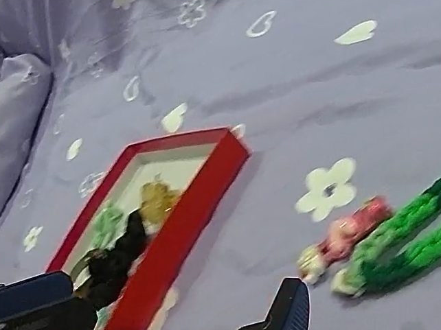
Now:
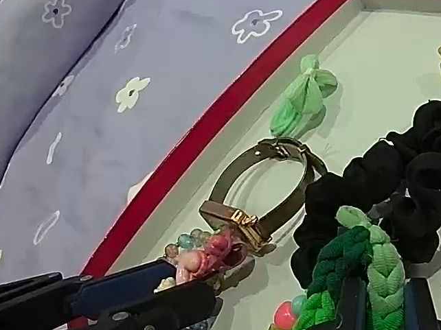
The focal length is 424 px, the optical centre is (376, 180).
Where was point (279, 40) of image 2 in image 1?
[96, 192]
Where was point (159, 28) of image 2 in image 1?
[44, 190]
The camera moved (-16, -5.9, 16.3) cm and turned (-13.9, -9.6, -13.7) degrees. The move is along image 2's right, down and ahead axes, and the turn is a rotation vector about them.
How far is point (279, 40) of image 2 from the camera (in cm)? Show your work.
In image 1: (96, 192)
Lens distortion: too large to triangulate
Depth by eye ≈ 25.4 cm
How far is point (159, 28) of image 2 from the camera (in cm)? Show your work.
In image 1: (44, 190)
Lens distortion: too large to triangulate
Depth by eye ≈ 39.0 cm
